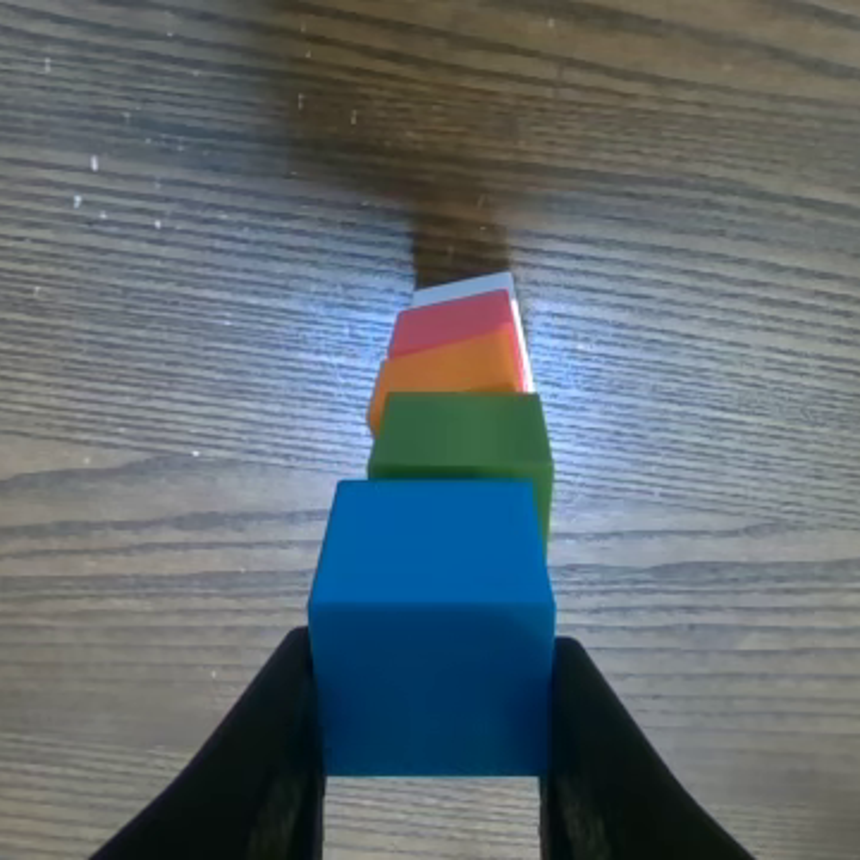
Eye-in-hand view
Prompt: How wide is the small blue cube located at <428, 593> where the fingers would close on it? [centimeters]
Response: 2.5 cm

